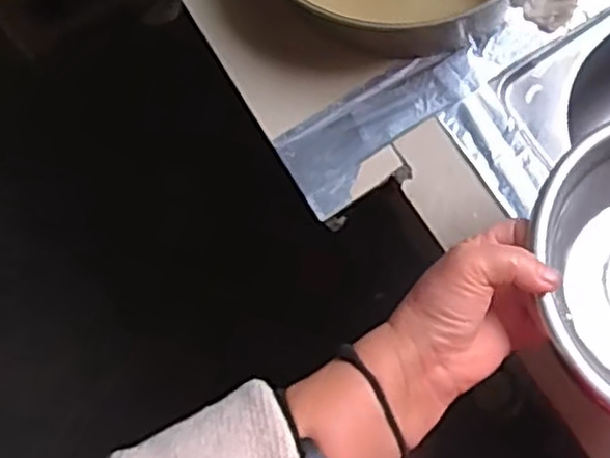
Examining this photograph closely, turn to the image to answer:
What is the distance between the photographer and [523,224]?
431 millimetres

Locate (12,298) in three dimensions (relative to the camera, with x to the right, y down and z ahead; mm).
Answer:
(-531, 112, 1616)

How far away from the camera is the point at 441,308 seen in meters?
0.40

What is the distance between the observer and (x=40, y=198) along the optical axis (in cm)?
171.7

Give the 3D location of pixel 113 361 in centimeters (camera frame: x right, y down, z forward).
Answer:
(-35.2, 24.6, 165.2)

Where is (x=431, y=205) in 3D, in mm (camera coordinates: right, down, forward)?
(100, -19, 561)

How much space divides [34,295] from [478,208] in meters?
1.26

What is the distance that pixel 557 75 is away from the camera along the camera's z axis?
1.859ft

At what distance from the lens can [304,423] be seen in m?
0.40

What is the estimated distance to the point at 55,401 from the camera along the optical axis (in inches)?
62.83

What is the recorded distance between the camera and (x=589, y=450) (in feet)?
1.67

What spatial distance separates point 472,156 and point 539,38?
11.8 cm

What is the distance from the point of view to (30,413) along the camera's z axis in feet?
5.20

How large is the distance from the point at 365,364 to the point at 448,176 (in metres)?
0.21

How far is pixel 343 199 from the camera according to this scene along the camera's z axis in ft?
1.91
